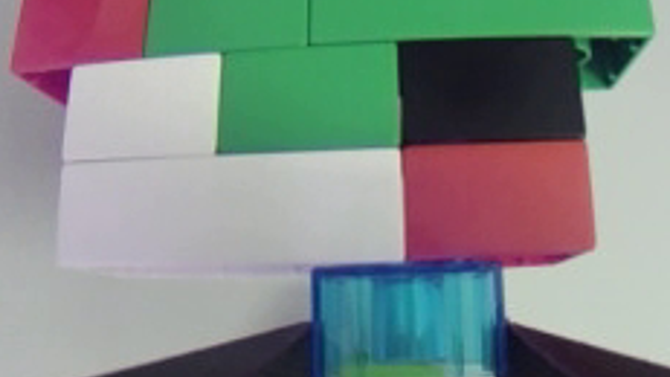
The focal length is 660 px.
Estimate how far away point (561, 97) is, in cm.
11.0
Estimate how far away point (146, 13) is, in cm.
11.4
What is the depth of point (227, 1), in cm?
11.5
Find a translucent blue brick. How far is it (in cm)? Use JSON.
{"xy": [407, 314], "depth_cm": 10.4}
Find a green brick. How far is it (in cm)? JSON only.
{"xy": [305, 97], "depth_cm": 11.0}
